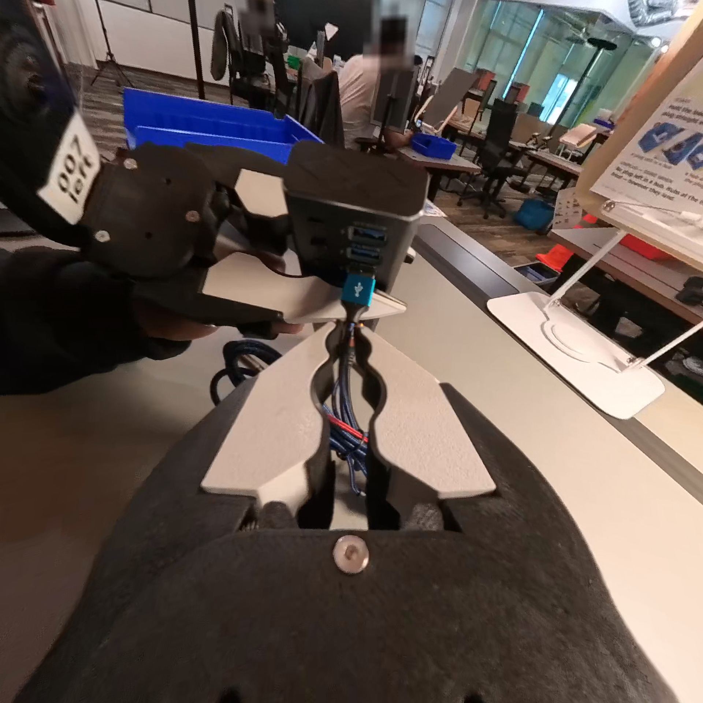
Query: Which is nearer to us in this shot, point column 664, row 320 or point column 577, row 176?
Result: Point column 664, row 320.
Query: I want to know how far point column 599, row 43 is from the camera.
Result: 4.217 m.
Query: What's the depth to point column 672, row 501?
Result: 0.282 m.
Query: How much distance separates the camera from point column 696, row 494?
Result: 0.293 m.
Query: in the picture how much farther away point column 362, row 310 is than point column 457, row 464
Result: 0.066 m.
